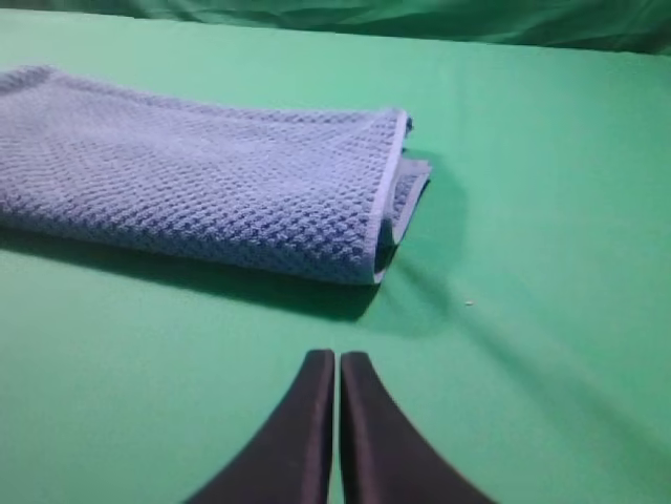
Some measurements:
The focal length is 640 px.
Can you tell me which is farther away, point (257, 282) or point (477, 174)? Point (477, 174)
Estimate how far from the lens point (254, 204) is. Around 36.2 cm
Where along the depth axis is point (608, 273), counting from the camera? Around 37.8 cm
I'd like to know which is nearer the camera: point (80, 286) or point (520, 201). Point (80, 286)
